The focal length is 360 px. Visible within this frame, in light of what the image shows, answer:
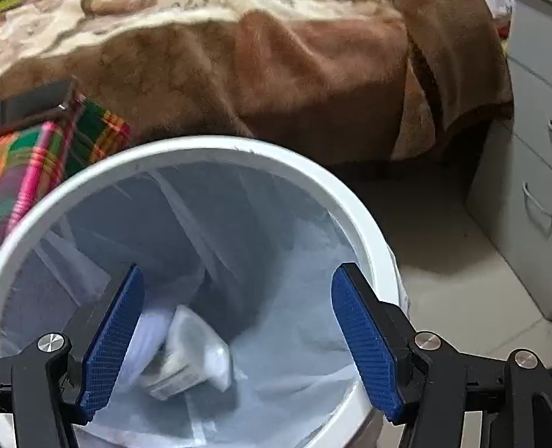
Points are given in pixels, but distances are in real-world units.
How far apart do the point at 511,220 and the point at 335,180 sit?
0.67 meters

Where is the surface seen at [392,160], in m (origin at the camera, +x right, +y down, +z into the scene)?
(0.215, -0.111, 0.637)

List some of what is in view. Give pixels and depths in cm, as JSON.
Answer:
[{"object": "thin pale bag", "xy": [283, 260], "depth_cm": 26.9}]

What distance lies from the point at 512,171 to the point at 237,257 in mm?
635

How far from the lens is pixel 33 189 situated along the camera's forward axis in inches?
10.06

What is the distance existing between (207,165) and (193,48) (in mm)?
364

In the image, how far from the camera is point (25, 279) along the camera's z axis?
20.2 centimetres

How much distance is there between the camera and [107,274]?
0.28m

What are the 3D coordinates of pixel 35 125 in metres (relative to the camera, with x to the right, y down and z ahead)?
(-0.253, -0.099, 0.313)

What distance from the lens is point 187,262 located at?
32.2cm

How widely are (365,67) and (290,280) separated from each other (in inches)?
16.84

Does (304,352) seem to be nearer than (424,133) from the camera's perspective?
Yes

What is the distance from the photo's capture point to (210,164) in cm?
25.6

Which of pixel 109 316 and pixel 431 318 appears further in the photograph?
pixel 431 318

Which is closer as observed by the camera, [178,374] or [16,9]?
[178,374]

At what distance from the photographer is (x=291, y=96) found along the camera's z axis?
21.11 inches

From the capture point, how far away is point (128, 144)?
0.43 metres

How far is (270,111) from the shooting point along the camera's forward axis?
537mm
